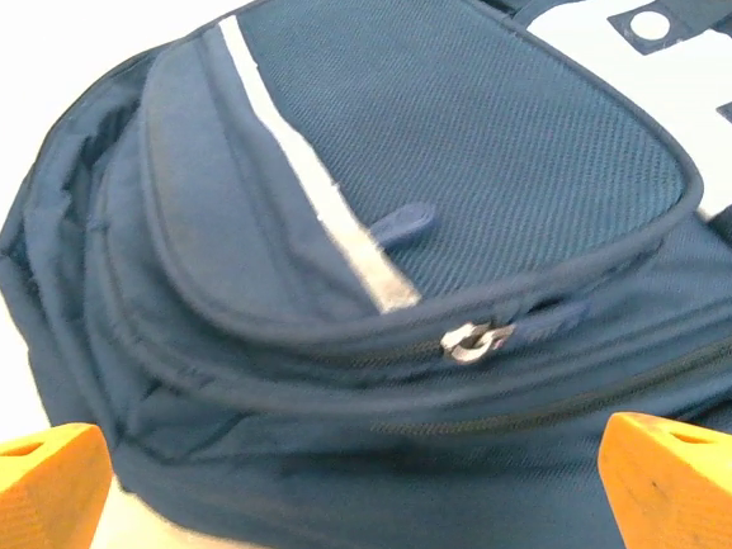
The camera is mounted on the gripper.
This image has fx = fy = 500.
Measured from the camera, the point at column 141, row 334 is 16.2 cm away.
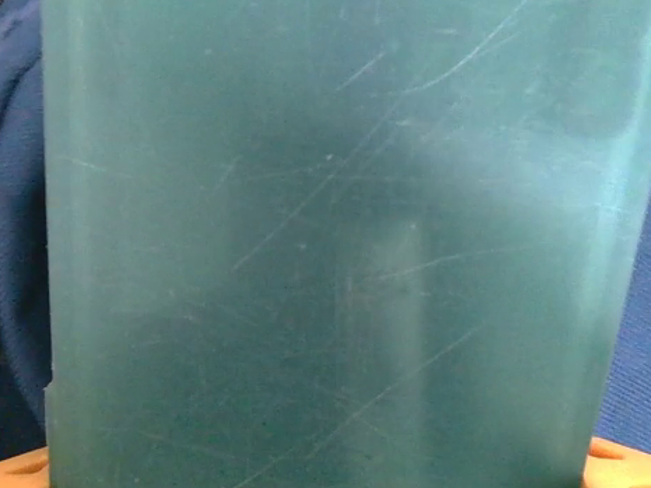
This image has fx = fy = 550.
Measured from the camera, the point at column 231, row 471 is 6.7 cm away.
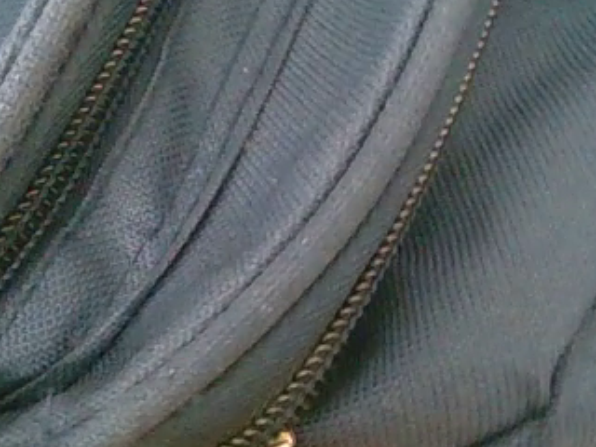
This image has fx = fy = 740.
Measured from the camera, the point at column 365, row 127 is 8.1 cm away.
